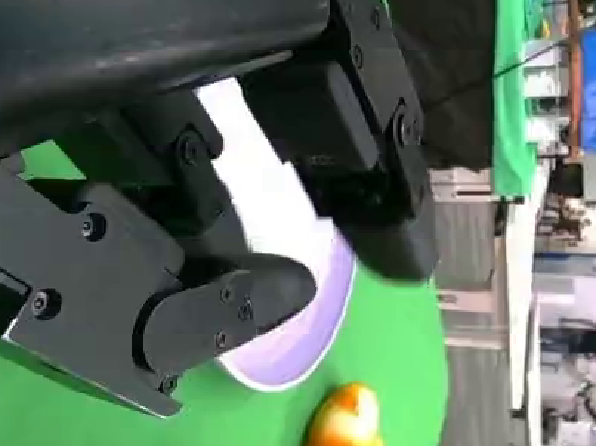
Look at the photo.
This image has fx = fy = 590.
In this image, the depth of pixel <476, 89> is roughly 101 cm.
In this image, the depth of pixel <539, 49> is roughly 96 cm.
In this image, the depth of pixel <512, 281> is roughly 130 cm.
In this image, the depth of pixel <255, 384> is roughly 27 cm.
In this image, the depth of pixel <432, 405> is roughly 73 cm.
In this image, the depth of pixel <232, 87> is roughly 29 cm.
